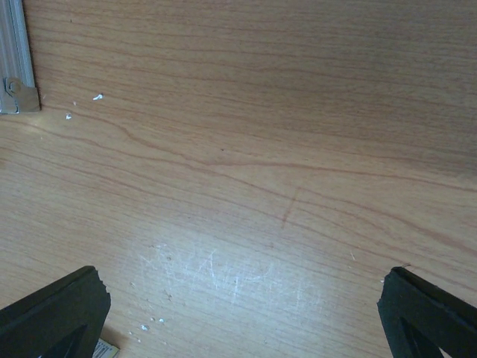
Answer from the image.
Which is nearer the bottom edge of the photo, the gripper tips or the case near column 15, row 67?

the gripper tips

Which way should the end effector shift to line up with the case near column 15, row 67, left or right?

left

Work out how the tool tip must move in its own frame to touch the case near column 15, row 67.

12.9 cm to the left, 5.8 cm up, 10.1 cm forward

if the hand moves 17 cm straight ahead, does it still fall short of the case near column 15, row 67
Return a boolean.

false

